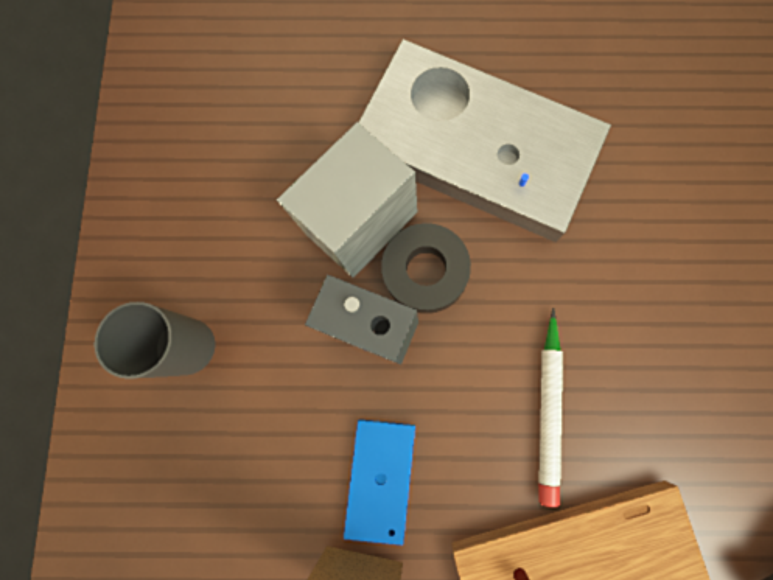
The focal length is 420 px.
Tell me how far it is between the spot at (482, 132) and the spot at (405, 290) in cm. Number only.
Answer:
14.3
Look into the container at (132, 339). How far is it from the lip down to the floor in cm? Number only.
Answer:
5.9
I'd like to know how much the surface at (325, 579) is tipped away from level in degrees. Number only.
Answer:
90
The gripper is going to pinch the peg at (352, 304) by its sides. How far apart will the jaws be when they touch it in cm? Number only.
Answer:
0.9
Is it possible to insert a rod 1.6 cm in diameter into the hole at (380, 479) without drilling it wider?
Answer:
no
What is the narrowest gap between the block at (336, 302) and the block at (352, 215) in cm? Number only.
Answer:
1.4
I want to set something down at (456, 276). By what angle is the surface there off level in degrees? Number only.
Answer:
0
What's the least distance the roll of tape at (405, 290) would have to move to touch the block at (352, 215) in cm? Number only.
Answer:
0.6
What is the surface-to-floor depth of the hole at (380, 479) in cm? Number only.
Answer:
0.4
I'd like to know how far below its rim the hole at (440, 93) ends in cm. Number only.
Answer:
1.8
